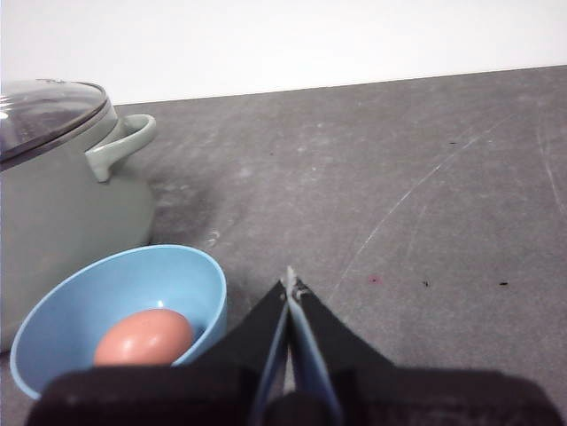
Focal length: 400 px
What is the depth value of the steamer at column 62, row 196?
Somewhere near 26.5 cm.
Farther one, the plate at column 182, row 276 or the brown egg at column 143, row 337?
The plate sits farther back.
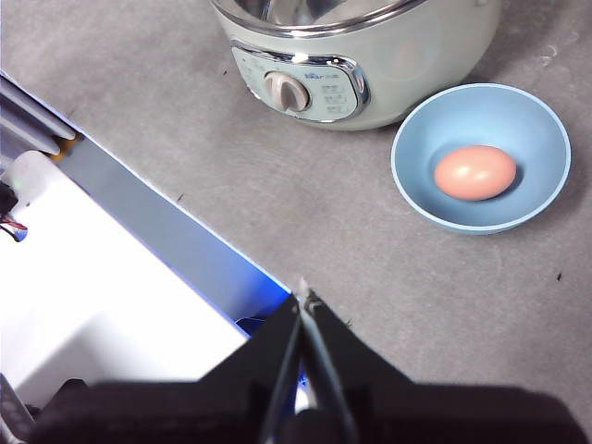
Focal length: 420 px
What is the depth value of the brown egg at column 474, row 172?
Somewhere near 32.1 cm.
Farther one, the surface at column 326, row 326 or the surface at column 174, row 111?
The surface at column 174, row 111 sits farther back.
